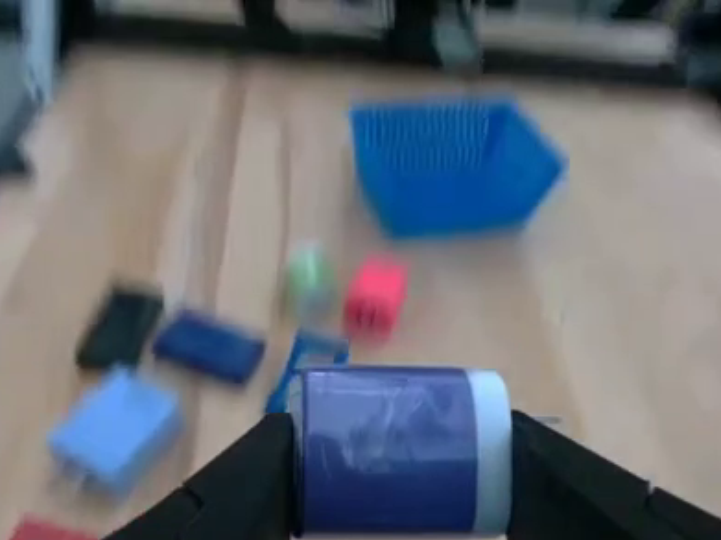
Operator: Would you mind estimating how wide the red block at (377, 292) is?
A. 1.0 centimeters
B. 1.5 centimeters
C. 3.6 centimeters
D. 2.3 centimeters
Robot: C
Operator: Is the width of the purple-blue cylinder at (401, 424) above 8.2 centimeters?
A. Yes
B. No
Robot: B
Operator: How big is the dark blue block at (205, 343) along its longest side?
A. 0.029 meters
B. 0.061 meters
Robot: B
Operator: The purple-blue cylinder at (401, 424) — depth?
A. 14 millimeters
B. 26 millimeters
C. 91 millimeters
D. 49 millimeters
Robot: C
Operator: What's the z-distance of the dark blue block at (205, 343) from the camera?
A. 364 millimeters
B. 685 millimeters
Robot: A
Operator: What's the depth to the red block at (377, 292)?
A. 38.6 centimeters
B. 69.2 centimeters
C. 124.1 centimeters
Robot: A
